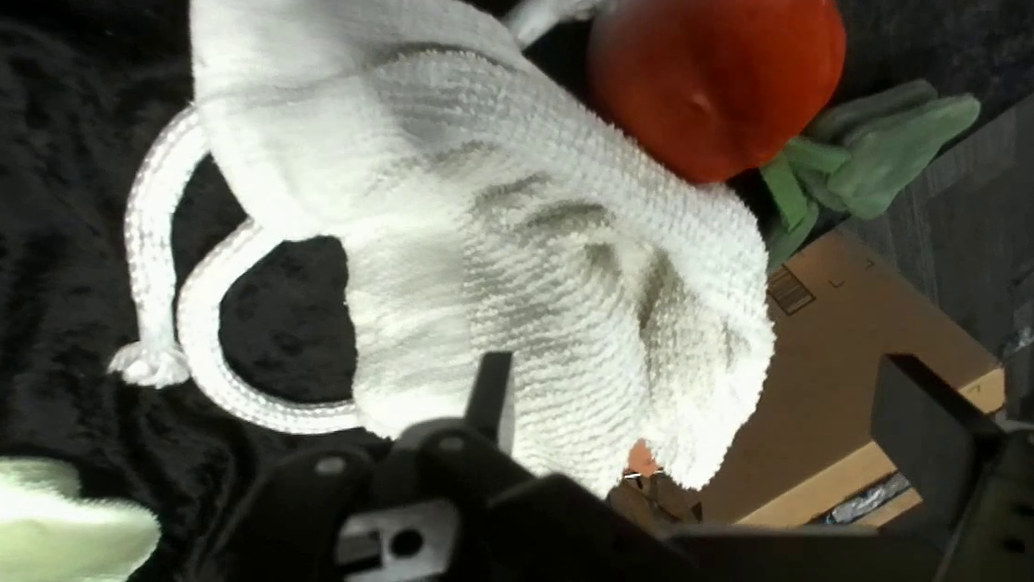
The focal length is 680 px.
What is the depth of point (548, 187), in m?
0.21
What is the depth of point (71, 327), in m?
0.25
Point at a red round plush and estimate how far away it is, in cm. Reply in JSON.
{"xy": [714, 68], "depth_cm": 18.5}
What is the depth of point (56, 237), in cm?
22.7
